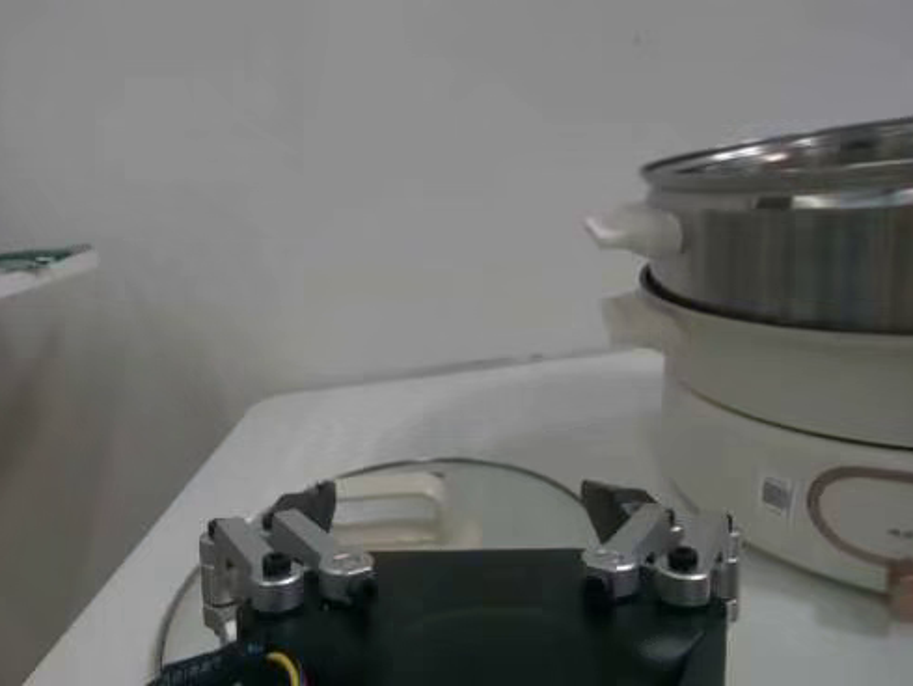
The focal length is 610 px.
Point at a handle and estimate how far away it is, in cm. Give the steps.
Position in the image: (640, 230)
Opposite edges: (589, 231), (681, 231)
Apparent span = 681 - 589 = 92 px
True span ≈ 5.1 cm
Depth = focal length · true span / apparent span = 610 · 5.1 / 92 = 33.8 cm
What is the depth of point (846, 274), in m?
0.263
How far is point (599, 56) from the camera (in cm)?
61.3
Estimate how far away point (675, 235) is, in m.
0.335
